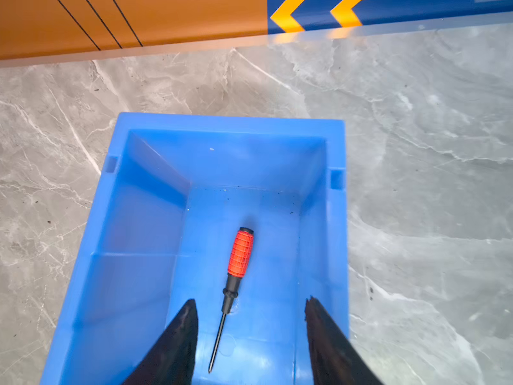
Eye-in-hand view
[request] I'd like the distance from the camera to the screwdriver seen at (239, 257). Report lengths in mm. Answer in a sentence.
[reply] That's 210 mm.
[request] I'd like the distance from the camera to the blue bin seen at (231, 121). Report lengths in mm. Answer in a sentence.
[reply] That's 142 mm.
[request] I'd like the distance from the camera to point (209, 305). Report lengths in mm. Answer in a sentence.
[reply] That's 218 mm.
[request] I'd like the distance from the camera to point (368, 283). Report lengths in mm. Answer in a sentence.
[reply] That's 211 mm.
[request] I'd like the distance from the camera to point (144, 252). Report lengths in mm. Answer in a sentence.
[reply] That's 185 mm.
